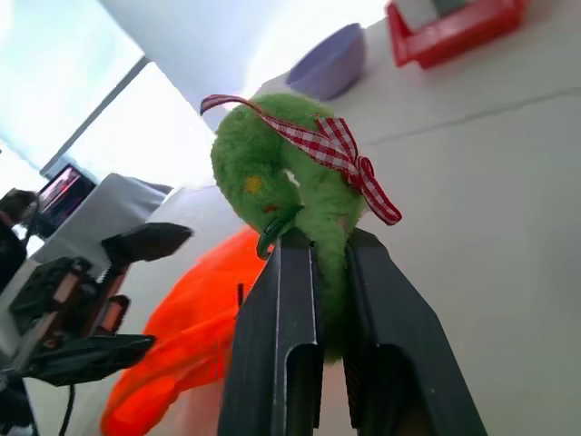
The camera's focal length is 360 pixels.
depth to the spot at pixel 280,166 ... 4.2 in.
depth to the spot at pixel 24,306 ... 8.1 in.
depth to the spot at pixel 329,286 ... 3.0 in.
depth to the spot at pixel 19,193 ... 9.2 in.
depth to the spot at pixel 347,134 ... 3.7 in.
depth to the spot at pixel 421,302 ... 2.6 in.
